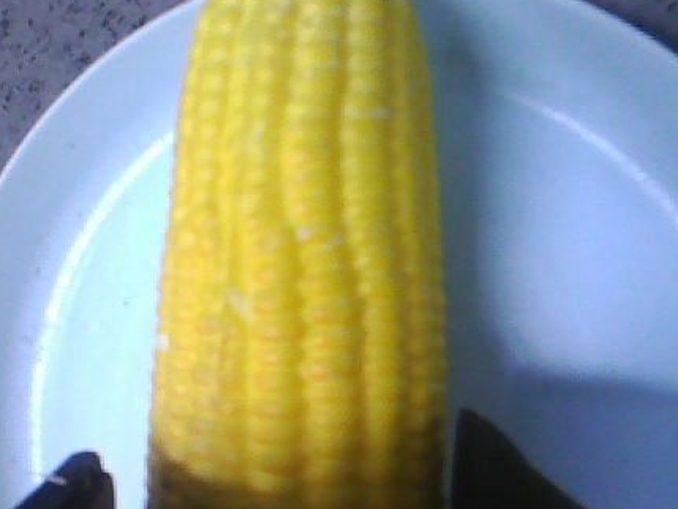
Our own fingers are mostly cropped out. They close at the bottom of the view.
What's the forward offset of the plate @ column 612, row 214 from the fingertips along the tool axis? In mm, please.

Roughly 29 mm ahead of the tips.

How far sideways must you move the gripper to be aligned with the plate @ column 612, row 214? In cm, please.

Best guess: 5.4 cm right.

